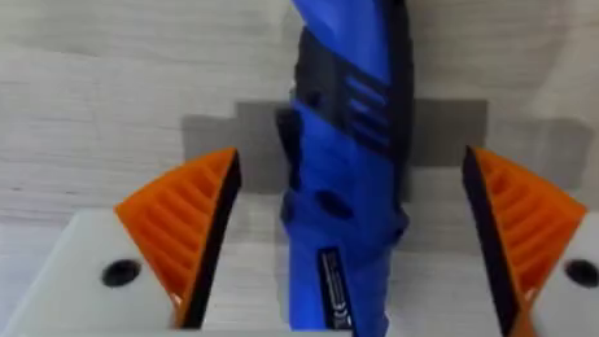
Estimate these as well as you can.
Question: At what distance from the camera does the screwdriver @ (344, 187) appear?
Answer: Somewhere near 0.19 m.

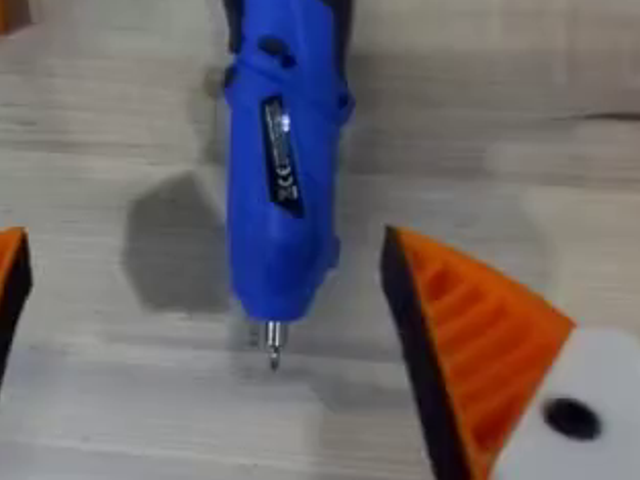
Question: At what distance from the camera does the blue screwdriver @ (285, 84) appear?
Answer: Somewhere near 0.30 m.

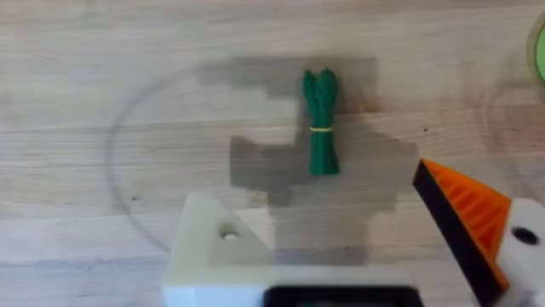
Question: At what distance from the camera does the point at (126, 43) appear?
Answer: Somewhere near 0.29 m.

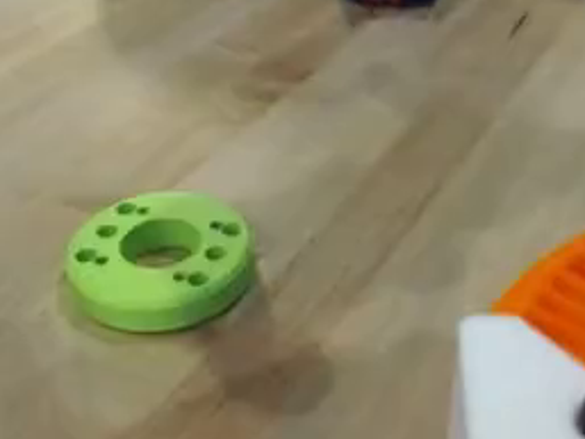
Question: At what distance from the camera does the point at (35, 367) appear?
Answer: Somewhere near 0.39 m.

